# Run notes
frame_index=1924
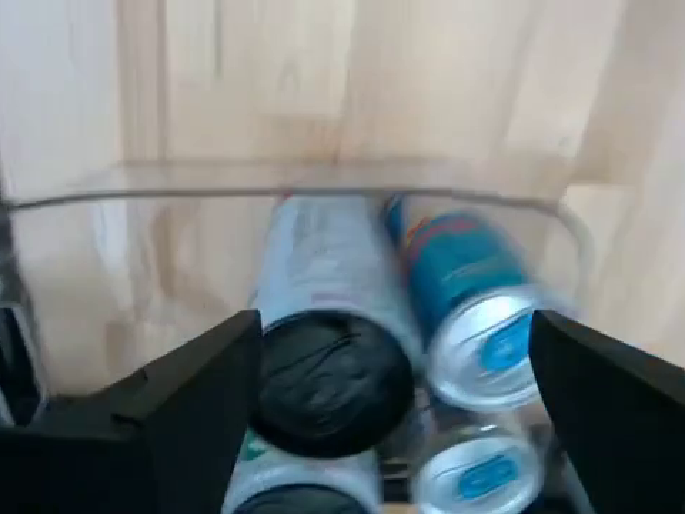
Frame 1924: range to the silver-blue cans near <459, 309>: 16.2 centimetres
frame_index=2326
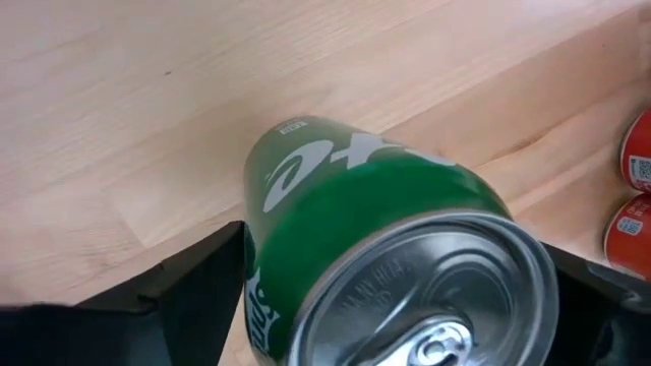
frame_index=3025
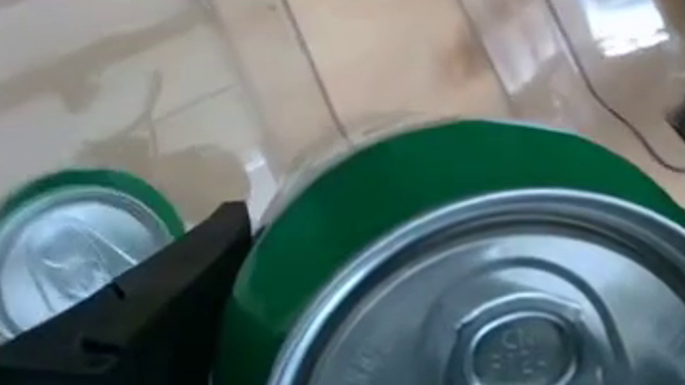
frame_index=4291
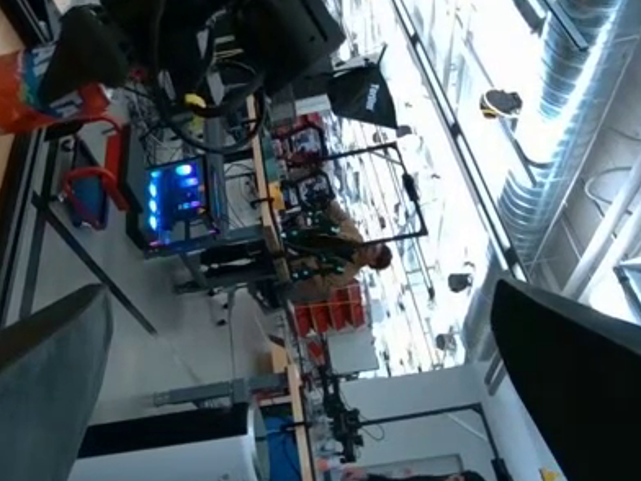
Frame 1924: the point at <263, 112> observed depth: 25.7 centimetres
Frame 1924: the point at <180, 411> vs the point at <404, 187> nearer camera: the point at <180, 411>
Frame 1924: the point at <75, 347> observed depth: 31.5 centimetres
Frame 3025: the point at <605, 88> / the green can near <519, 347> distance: 39.3 centimetres
